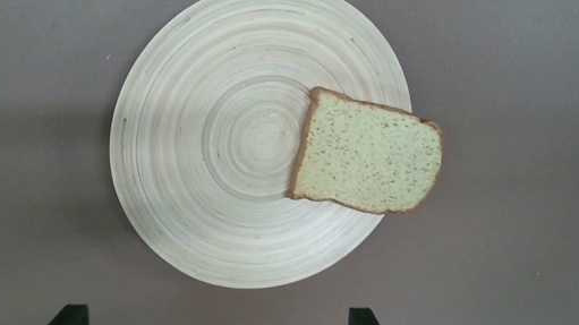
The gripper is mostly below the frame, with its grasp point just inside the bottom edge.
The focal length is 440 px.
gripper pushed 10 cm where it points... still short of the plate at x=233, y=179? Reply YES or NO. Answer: YES.
